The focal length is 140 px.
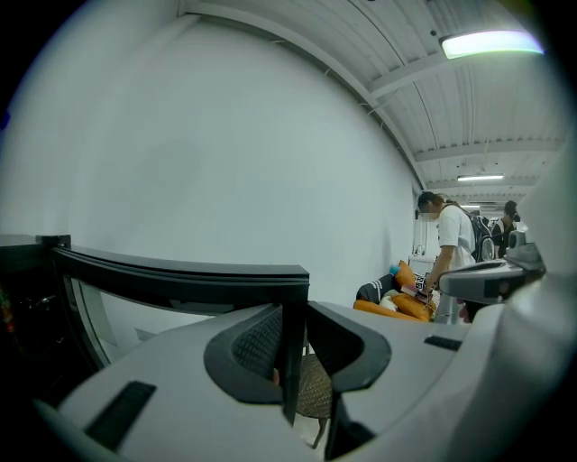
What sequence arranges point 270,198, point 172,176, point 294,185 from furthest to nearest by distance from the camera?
point 294,185
point 270,198
point 172,176

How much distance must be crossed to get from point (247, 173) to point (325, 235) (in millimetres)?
552

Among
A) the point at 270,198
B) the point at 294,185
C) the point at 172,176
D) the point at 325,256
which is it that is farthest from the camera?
the point at 325,256

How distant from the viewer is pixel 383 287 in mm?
1189

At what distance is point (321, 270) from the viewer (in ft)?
2.66

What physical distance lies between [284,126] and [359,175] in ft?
2.39

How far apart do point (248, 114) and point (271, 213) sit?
53.0cm

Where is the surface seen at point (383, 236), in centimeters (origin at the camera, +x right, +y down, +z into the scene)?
(99.8, 4.8, 129.7)

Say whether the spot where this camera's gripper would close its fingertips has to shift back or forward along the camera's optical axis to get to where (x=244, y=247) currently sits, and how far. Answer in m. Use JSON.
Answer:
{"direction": "forward", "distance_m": 0.461}

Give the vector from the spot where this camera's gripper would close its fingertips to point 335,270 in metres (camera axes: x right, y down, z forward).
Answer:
(0.299, 0.205, 0.773)

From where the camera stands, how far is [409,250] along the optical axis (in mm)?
2048

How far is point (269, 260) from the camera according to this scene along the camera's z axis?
2.069 ft

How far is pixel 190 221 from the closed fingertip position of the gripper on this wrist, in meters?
0.53

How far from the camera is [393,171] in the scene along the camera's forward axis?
1523 mm

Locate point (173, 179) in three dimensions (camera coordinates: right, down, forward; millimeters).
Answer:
(-452, -206, 409)

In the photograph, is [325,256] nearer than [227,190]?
No

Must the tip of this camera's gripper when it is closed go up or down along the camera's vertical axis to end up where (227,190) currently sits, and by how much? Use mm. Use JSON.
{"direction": "up", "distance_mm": 227}

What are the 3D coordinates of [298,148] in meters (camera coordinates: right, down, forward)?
(0.046, -0.479, 0.703)

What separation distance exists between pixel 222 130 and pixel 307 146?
1.582 feet

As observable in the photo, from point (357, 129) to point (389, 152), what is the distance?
0.84 m

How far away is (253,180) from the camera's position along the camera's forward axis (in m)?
0.58

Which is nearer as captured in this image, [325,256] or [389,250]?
[325,256]

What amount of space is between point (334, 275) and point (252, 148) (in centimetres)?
89.0

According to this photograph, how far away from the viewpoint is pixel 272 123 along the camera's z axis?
2.008 feet

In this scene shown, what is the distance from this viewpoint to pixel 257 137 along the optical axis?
0.58 meters

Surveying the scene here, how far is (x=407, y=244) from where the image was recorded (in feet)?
6.27

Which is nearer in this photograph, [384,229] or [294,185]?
[294,185]
